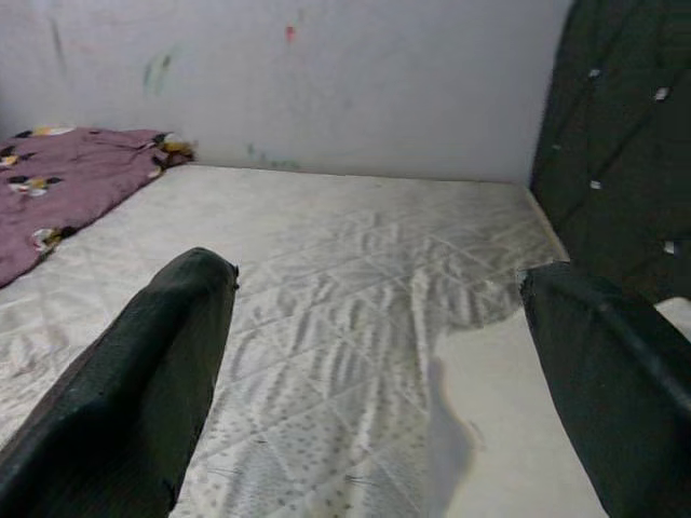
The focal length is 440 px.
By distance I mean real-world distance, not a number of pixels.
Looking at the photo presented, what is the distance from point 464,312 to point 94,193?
985mm

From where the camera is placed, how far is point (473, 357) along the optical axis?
0.511 m

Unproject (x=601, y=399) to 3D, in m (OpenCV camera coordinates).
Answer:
(0.043, 0.024, 0.074)

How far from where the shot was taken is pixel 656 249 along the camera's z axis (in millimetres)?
610

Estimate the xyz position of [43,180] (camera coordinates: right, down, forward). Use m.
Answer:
(-0.831, -0.205, 1.215)

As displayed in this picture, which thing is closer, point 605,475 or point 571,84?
point 605,475

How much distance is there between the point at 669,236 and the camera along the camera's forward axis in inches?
22.95

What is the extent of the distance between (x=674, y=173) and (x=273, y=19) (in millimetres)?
1022

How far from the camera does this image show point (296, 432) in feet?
1.816

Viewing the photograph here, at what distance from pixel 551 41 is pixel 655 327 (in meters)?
1.229

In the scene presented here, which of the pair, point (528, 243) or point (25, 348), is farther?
point (528, 243)

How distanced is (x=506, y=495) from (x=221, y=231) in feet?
2.709

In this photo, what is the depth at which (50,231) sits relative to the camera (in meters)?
0.970

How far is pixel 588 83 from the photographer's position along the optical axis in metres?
0.876

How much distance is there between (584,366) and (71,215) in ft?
3.910

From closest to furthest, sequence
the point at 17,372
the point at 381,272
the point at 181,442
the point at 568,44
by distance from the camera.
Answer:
1. the point at 181,442
2. the point at 17,372
3. the point at 381,272
4. the point at 568,44

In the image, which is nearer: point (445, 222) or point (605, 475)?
point (605, 475)

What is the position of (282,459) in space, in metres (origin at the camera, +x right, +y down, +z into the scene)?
(-0.074, 0.242, 0.521)

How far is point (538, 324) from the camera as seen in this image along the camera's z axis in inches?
3.83

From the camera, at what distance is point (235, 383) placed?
0.621 m

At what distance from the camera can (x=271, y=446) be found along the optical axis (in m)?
0.536

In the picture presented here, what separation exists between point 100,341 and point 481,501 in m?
0.367

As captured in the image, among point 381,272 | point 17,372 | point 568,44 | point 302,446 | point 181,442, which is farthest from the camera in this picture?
point 568,44
